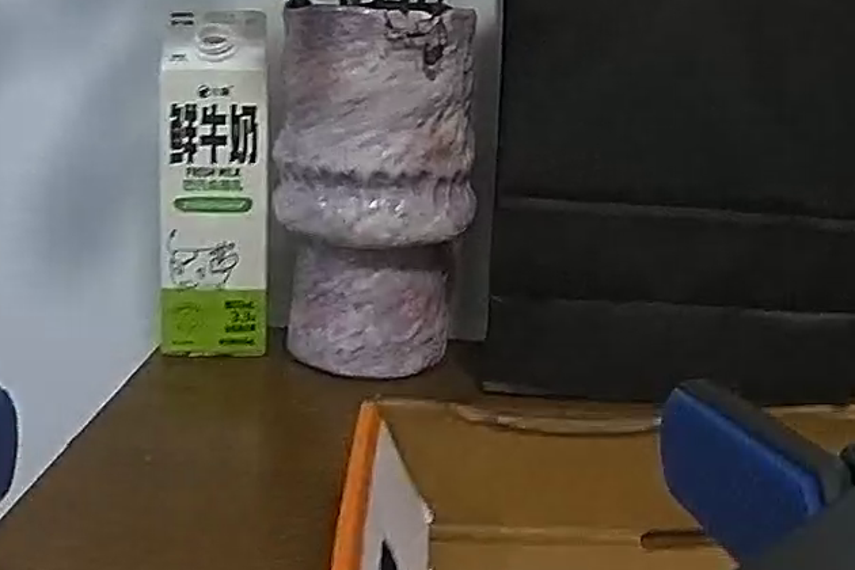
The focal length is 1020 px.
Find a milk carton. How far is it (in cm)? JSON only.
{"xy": [215, 189], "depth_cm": 67.2}
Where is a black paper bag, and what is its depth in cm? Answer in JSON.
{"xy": [696, 141], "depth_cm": 60.5}
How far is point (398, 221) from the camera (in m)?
0.629
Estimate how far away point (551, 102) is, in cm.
61.9
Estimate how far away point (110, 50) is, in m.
0.776
